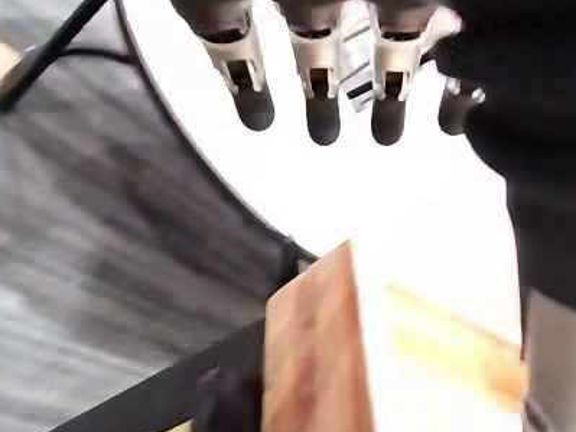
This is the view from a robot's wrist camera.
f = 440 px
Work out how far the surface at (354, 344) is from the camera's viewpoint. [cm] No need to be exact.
19cm
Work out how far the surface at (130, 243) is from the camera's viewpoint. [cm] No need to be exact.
97cm
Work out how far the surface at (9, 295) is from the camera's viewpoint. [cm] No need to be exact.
78cm
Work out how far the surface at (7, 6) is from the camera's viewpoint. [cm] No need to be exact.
106cm
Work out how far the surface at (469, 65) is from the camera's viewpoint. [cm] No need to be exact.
6cm
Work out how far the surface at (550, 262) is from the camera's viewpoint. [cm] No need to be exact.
6cm
